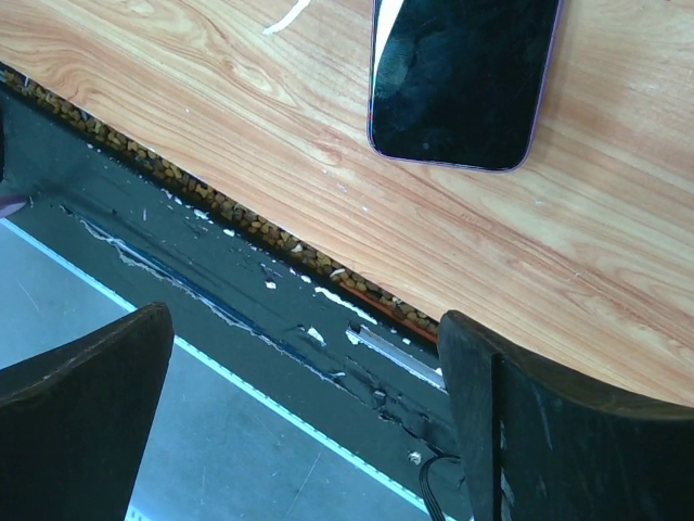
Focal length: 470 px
### Can you tell if the purple-edged phone at (463, 76) is closer to the camera than pixel (170, 50)? (Y/N)
Y

### Which has the larger depth value, pixel (42, 114) or pixel (488, 292)?
It would be pixel (42, 114).

### Of the two, pixel (562, 390) and pixel (141, 344), which is closest to the camera?
pixel (562, 390)

### pixel (101, 29) vs pixel (332, 477), which is further away
Pixel (332, 477), it's more distant.

### Please estimate how far pixel (101, 29) lies from the purple-edged phone at (463, 76).
They're about 0.213 metres apart.

### Pixel (488, 292) and pixel (42, 114): distance?
About 0.323 metres apart.

